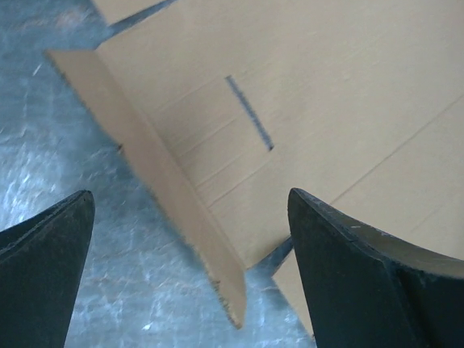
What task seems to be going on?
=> Handling or folding cardboard
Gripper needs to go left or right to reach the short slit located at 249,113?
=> Right
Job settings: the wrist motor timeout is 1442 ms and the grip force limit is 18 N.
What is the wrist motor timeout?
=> The wrist motor timeout is 1442 ms.
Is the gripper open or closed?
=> Open
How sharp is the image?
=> The image is somewhat soft and slightly blurry.
